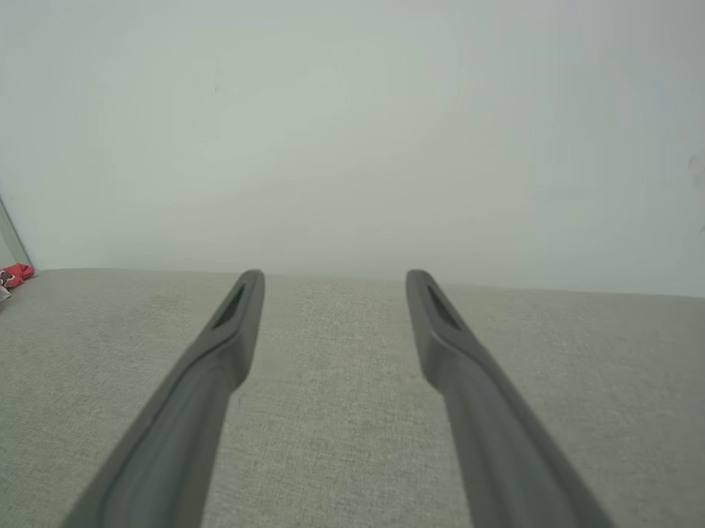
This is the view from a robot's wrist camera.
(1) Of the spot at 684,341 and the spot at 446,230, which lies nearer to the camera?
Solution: spot at 684,341
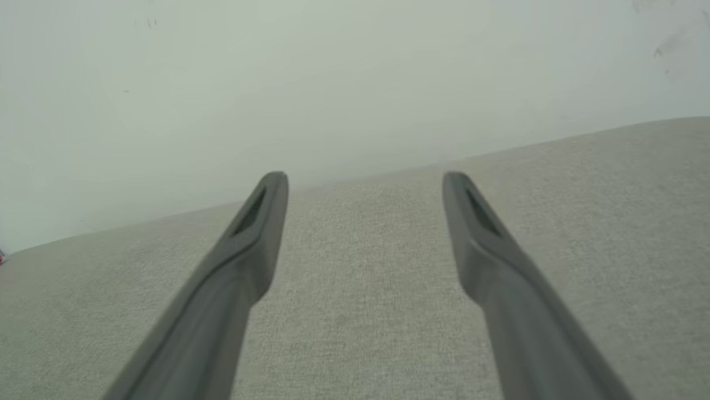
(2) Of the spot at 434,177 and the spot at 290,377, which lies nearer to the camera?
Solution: spot at 290,377
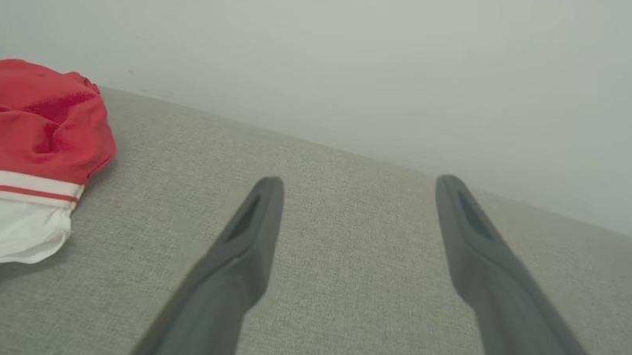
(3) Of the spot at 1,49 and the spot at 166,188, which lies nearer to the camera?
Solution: spot at 166,188
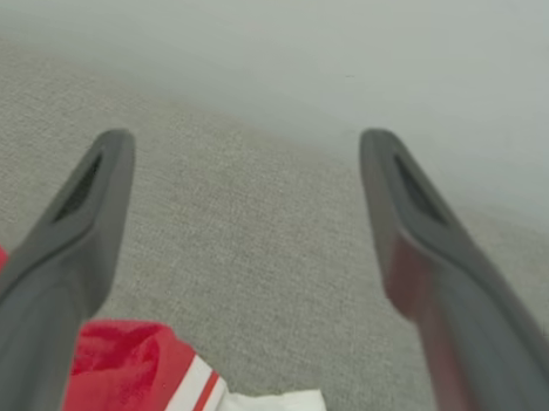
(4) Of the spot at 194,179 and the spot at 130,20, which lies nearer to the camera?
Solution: spot at 194,179
